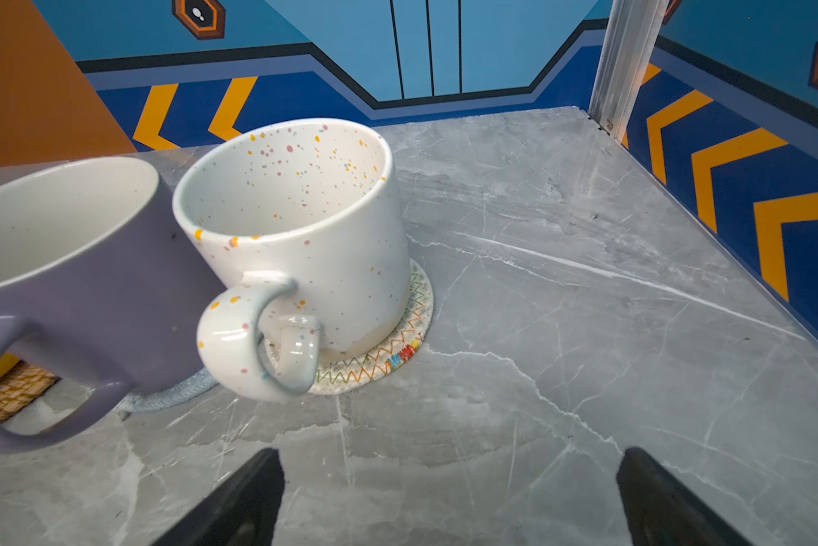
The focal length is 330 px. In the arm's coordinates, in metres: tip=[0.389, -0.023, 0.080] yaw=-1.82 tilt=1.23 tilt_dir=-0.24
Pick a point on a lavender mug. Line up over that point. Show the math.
Lavender mug: pixel (103, 283)
Going straight down, the gripper lands at: (456, 518)
Error right in the picture: about -0.140 m
Error up in the picture: about 0.062 m
Picture right, in the arm's axes = (cos(yaw), sin(yaw)) = (cos(-1.82), sin(-1.82)) = (-0.247, -0.969)
Picture up, in the arm's axes = (-sin(yaw), cos(yaw)) = (0.969, -0.247)
Move = error right * picture right + error up * picture up = -0.140 * (-0.247, -0.969) + 0.062 * (0.969, -0.247) = (0.095, 0.120) m
New position = tip + move = (0.389, -0.023) + (0.095, 0.120) = (0.484, 0.097) m
Length of the move = sqrt(0.095^2 + 0.120^2) = 0.153 m
Lined up before moving (within 0.02 m)? 0.153 >= 0.02, so no
